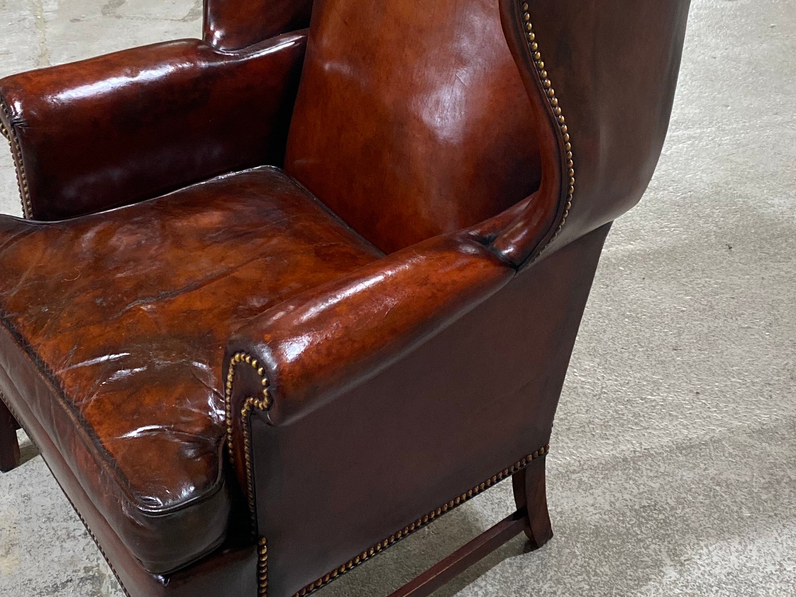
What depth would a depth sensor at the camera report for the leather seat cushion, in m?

1.67 meters.

